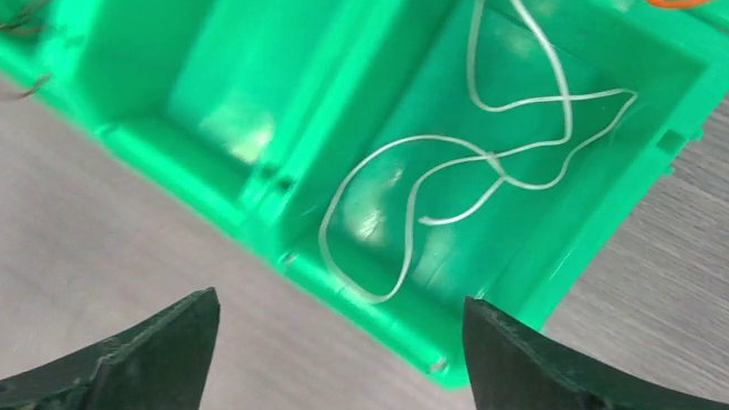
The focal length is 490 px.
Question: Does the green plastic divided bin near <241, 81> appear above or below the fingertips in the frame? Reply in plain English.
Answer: In the frame, the green plastic divided bin near <241, 81> is above the fingertips.

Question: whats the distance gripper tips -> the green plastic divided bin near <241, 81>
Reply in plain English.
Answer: The Euclidean distance from the gripper fingertips to the green plastic divided bin near <241, 81> is 18.4 cm.

